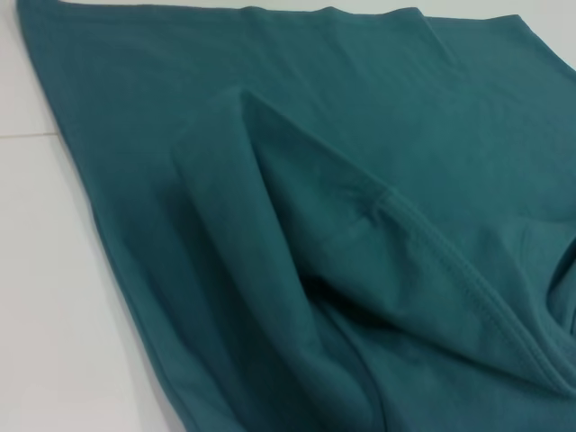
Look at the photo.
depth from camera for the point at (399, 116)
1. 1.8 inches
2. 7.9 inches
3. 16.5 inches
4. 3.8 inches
3.
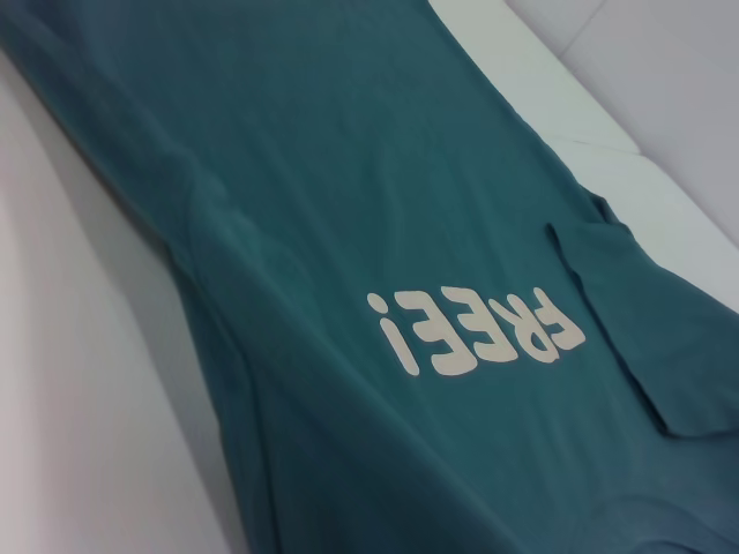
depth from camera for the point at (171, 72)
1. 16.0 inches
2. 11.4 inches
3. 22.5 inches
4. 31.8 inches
1.
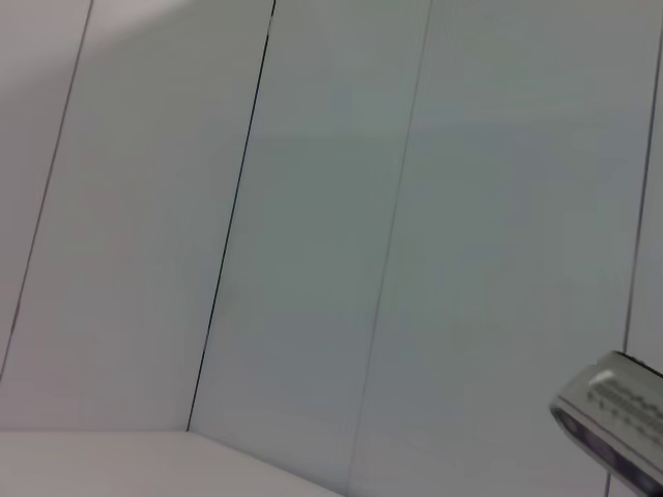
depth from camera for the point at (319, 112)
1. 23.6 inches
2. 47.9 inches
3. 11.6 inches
2.
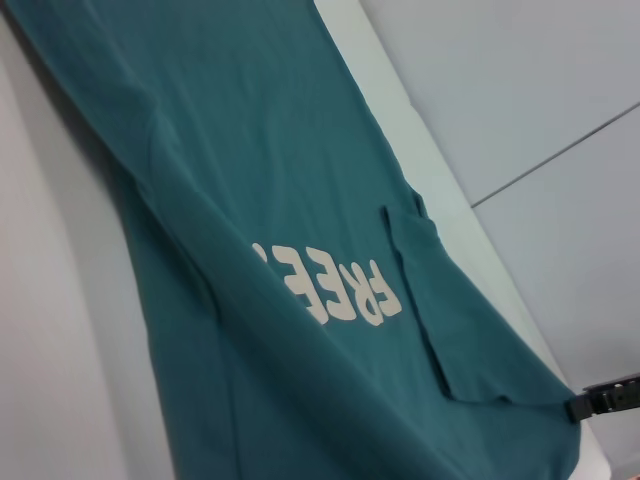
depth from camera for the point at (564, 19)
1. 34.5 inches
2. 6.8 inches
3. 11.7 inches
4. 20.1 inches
1.
